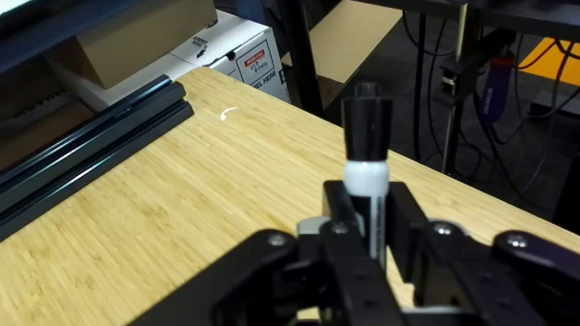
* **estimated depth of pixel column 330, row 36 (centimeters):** 145.0
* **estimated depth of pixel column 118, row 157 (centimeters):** 49.0
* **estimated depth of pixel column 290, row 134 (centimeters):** 46.3
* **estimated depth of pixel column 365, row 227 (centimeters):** 15.9
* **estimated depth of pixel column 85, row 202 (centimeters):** 45.6
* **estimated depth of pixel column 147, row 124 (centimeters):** 51.1
